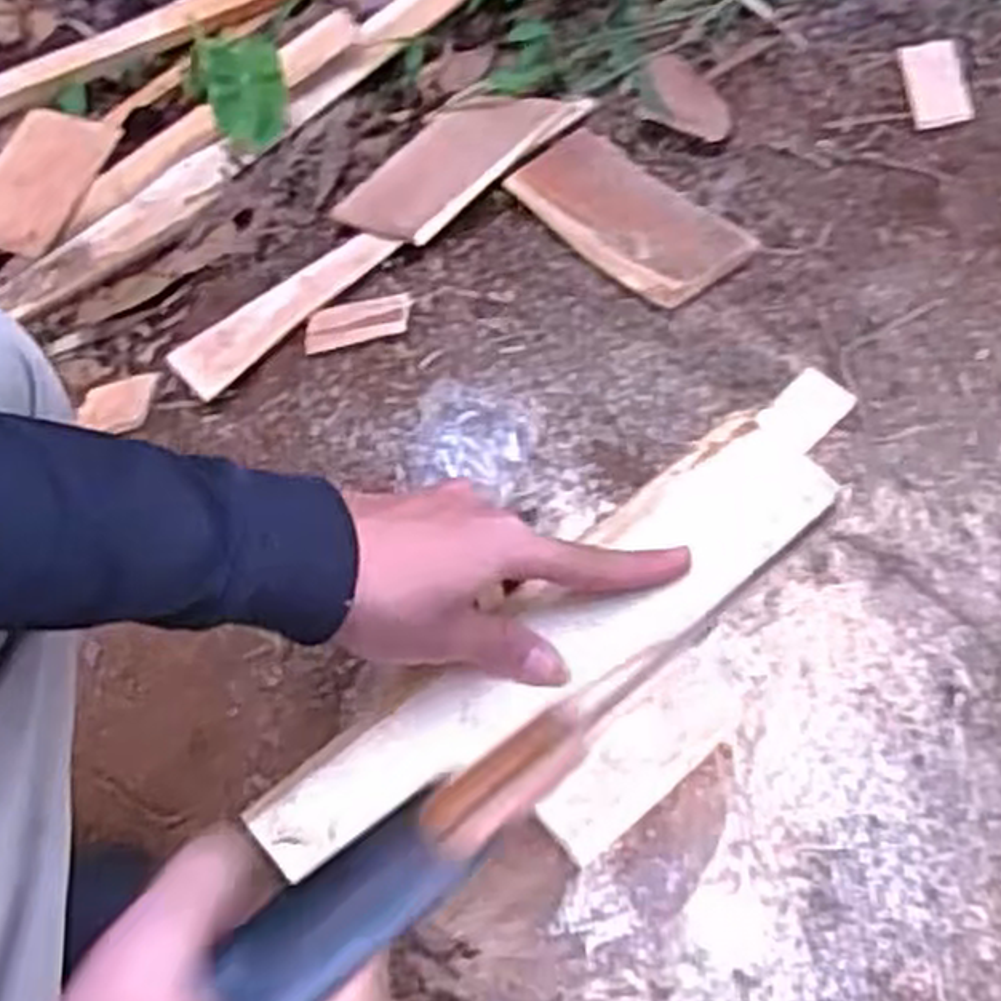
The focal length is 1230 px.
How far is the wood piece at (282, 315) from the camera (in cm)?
90.0
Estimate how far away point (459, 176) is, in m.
0.969
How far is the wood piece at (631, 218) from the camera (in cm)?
89.4
